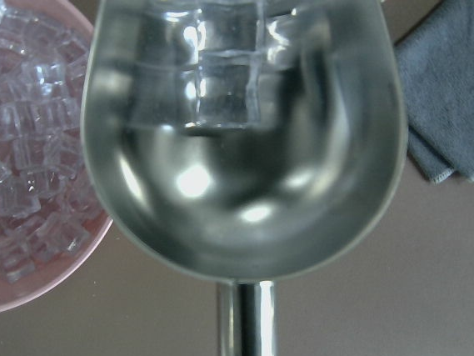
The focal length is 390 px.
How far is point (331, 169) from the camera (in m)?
0.134
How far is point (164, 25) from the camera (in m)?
0.134
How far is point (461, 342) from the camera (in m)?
0.328
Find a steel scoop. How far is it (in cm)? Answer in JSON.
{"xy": [243, 124], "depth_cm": 13.6}
